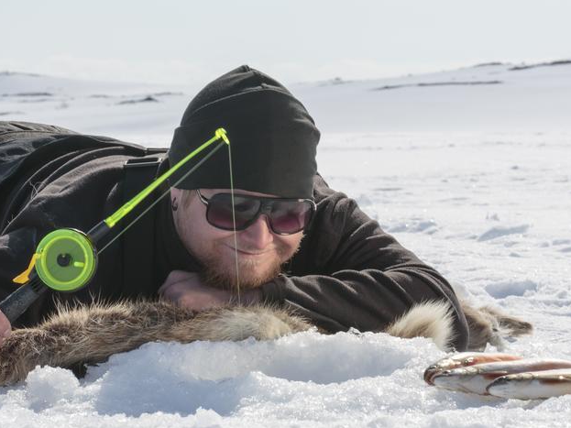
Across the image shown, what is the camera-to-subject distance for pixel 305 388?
96.5 inches

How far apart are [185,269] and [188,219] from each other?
17 cm

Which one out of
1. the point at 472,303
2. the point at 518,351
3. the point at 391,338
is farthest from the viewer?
the point at 472,303

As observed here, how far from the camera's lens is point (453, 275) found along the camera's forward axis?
515 centimetres

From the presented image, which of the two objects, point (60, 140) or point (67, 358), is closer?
point (67, 358)

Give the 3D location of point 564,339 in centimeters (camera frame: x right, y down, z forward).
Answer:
(100, 45, 373)

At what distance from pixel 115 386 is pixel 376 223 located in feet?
4.64

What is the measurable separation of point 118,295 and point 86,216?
0.27 m

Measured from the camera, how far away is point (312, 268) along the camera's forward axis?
11.5 feet

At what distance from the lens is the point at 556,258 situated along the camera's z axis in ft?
18.5

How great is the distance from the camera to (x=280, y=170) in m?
3.14

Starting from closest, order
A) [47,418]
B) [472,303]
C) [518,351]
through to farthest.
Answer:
1. [47,418]
2. [518,351]
3. [472,303]

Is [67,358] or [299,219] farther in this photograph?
[299,219]

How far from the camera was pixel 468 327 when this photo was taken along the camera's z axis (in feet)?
11.3

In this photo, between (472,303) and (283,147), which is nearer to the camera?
(283,147)

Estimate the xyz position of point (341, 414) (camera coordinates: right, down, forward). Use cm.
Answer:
(13, 45, 230)

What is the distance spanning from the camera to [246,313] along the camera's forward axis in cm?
282

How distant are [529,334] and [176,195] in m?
1.45

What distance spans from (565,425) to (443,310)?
101 centimetres

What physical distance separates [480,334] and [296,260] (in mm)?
690

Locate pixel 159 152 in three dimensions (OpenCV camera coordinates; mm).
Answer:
(-483, -234, 3929)

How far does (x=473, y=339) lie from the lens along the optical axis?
3552mm

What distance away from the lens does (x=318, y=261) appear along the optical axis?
350cm
